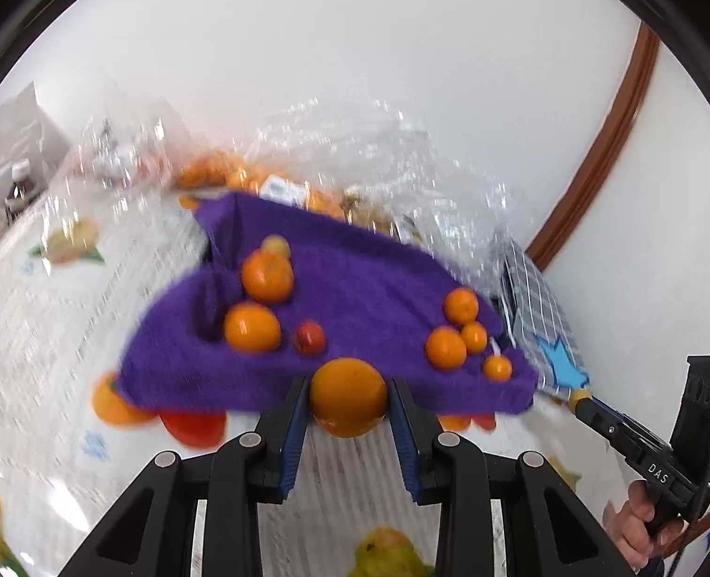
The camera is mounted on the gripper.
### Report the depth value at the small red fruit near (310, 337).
Approx. 0.189 metres.

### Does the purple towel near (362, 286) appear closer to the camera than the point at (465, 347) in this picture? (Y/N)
N.

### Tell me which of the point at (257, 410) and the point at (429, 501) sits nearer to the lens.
The point at (429, 501).

